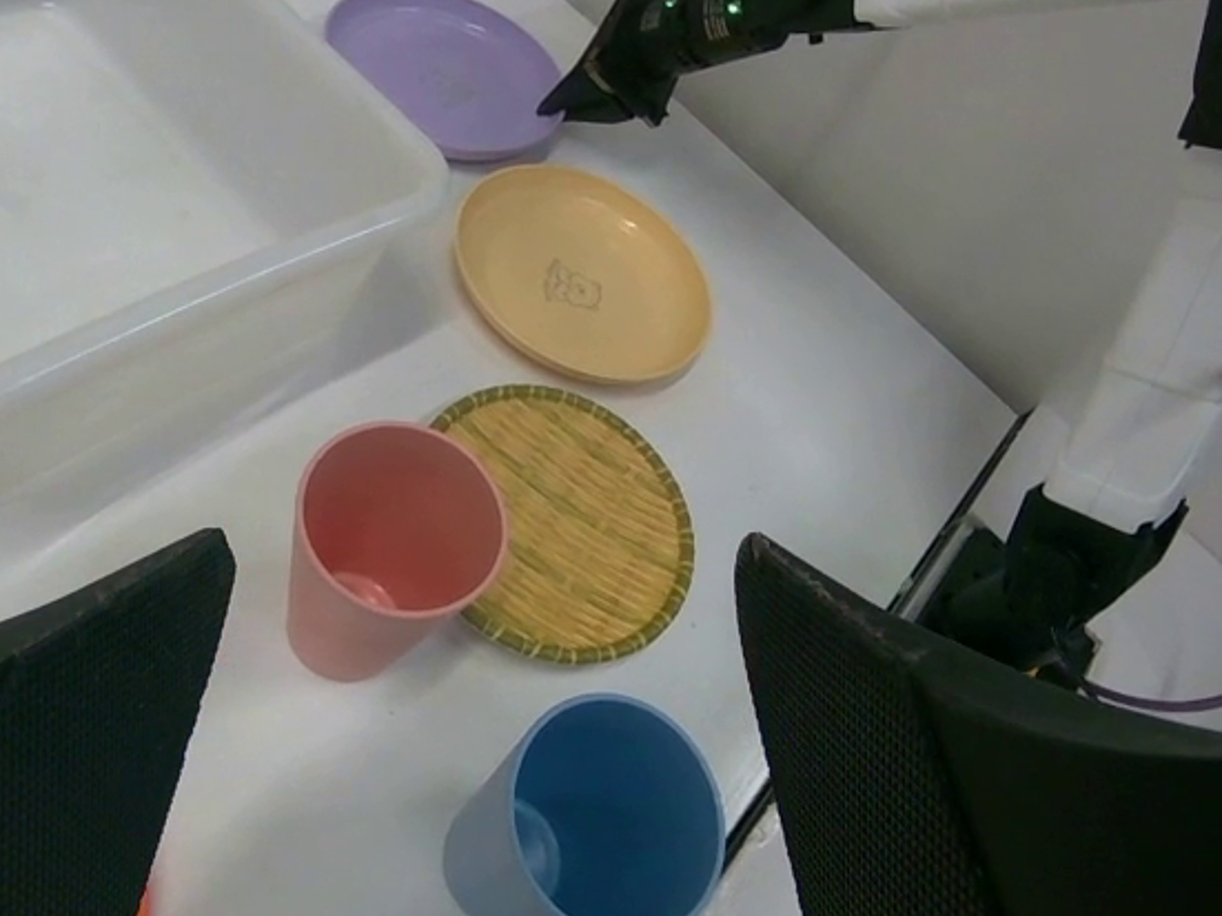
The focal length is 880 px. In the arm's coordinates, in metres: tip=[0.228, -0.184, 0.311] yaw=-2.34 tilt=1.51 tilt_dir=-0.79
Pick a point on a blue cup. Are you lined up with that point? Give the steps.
Blue cup: pixel (588, 841)
Where the gripper would land, going straight down: (270, 865)
Error right in the image ≈ 0.137 m
Error up in the image ≈ 0.015 m
Image right, in the arm's axes = (cos(yaw), sin(yaw)) = (cos(-2.34), sin(-2.34)) = (-0.696, -0.718)
Image up, in the arm's axes = (-sin(yaw), cos(yaw)) = (0.718, -0.696)
Move = error right × image right + error up × image up = 0.137 × (-0.696, -0.718) + 0.015 × (0.718, -0.696) = (-0.085, -0.109) m
Goal = tip + move = (0.228, -0.184) + (-0.085, -0.109) = (0.143, -0.293) m
Length of the move = √((-0.085)² + (-0.109)²) = 0.138 m
Lined up (within 0.02 m)? 0.138 ≥ 0.02, so no
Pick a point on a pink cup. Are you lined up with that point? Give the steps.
Pink cup: pixel (402, 520)
Where the gripper would land, going straight down: (270, 865)
Error right in the image ≈ 0.029 m
Error up in the image ≈ 0.138 m
Image right, in the arm's axes = (cos(yaw), sin(yaw)) = (cos(-2.34), sin(-2.34)) = (-0.696, -0.718)
Image up, in the arm's axes = (-sin(yaw), cos(yaw)) = (0.718, -0.696)
Move = error right × image right + error up × image up = 0.029 × (-0.696, -0.718) + 0.138 × (0.718, -0.696) = (0.079, -0.117) m
Goal = tip + move = (0.228, -0.184) + (0.079, -0.117) = (0.307, -0.301) m
Length of the move = √(0.079² + (-0.117)²) = 0.141 m
Lined up (within 0.02 m)? 0.141 ≥ 0.02, so no
